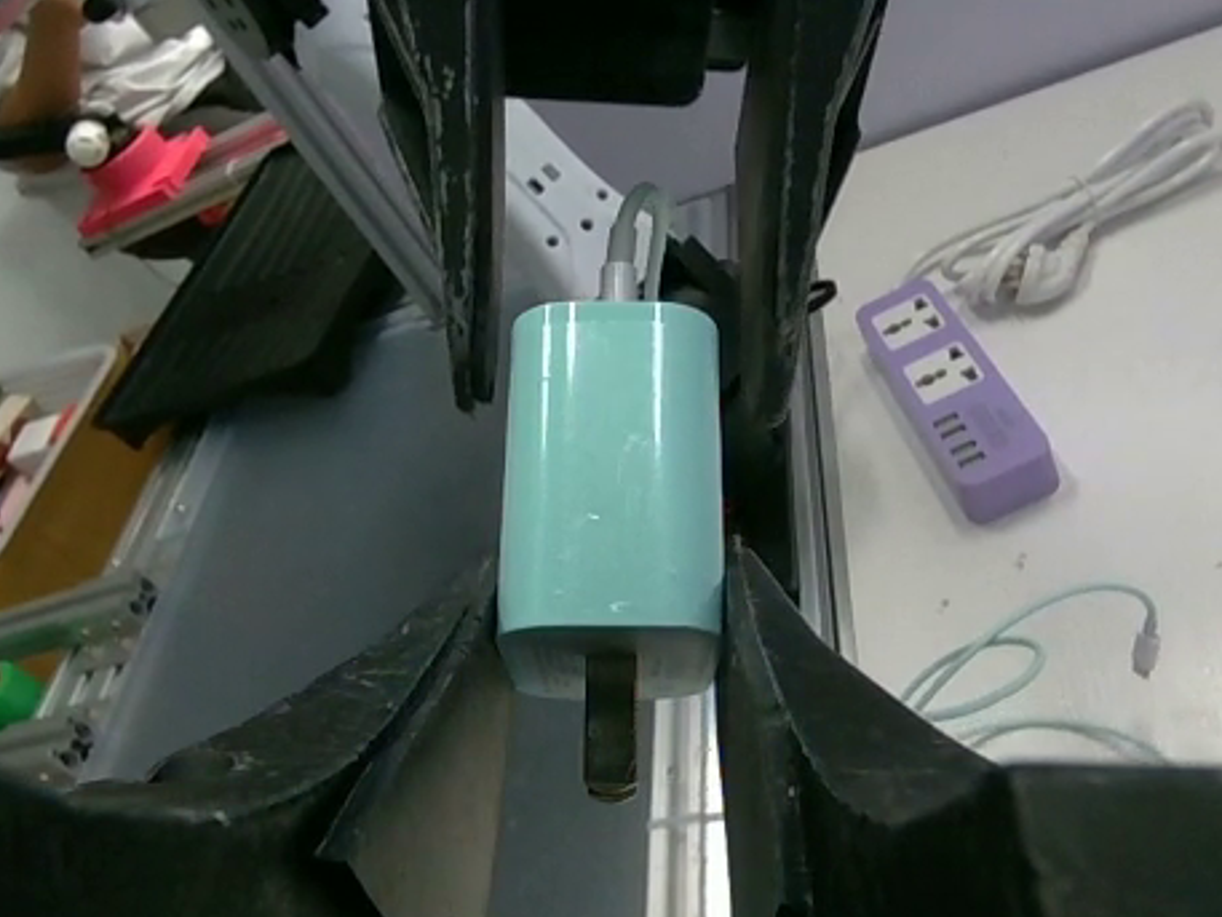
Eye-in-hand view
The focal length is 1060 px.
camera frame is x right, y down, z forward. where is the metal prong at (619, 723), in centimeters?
-0.3, 2.3, 8.4
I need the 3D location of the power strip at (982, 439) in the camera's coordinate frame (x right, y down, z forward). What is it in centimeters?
16.1, 0.2, 51.6
